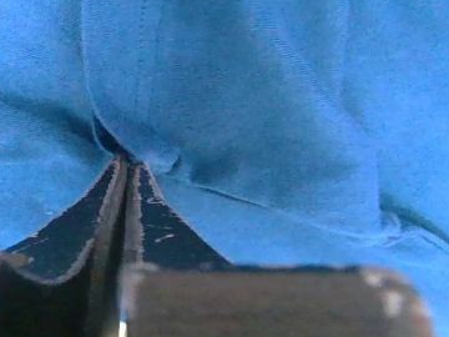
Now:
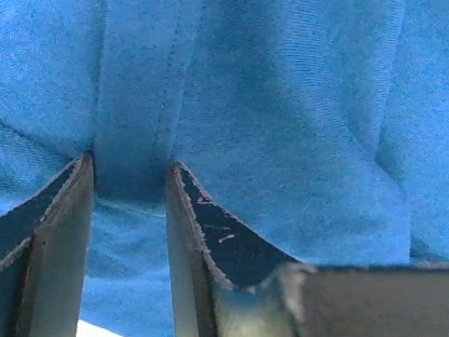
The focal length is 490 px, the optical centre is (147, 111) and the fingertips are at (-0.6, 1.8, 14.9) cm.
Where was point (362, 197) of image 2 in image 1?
[332, 142]
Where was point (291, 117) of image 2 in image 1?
[259, 65]
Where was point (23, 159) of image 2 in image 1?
out of view
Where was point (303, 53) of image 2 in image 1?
out of view
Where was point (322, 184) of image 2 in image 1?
[294, 131]
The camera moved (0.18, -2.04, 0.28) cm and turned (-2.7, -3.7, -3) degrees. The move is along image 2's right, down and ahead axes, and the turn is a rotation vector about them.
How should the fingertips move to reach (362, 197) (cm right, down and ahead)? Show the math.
Match in image 1: (332, 142)
Lens distortion: small
Without the rotation = (332, 142) rotated by (2.7, 3.7, 3) degrees = (367, 130)
Shift in y = 130 - 197 = -67 px
Pixels from centre = 130 - 111 = 19 px
Depth = (focal length * move down - pixels from centre * move ahead) / shift = (490 * (-2.04) - 19 * 0.28) / (-67) = (-999.6 - 5.32) / (-67) = -1004.92 / (-67) = 15.0 cm
Right of the camera = (x - centre x) * depth / focal length = (362 - 147) * 15.0 / 490 = 6.6 cm
Down from the camera = (y - centre y) * depth / focal length = (197 - 111) * 15.0 / 490 = 2.6 cm
From the fingertips = (right, down, depth) - fingertips = (6.6, 2.6, 15.0) - (-0.6, 1.8, 14.9) = (7.2, 0.8, 0.1) cm
If I closed now, would that point be between the fingertips? no
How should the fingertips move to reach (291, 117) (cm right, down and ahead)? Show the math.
Match in image 1: (259, 65)
Lens distortion: small
Without the rotation = (259, 65) rotated by (2.7, 3.7, 3) degrees = (296, 48)
Shift in y = 48 - 117 = -69 px
Pixels from centre = 48 - 111 = -63 px
Depth = (focal length * move down - pixels from centre * move ahead) / shift = (490 * (-2.04) - (-63) * 0.28) / (-69) = (-999.6 - (-17.64)) / (-69) = -981.96 / (-69) = 14.2 cm
Right of the camera = (x - centre x) * depth / focal length = (291 - 147) * 14.2 / 490 = 4.2 cm
Down from the camera = (y - centre y) * depth / focal length = (117 - 111) * 14.2 / 490 = 0.2 cm
From the fingertips = (right, down, depth) - fingertips = (4.2, 0.2, 14.2) - (-0.6, 1.8, 14.9) = (4.8, -1.6, -0.7) cm
If I closed now, would that point be between the fingertips? maybe
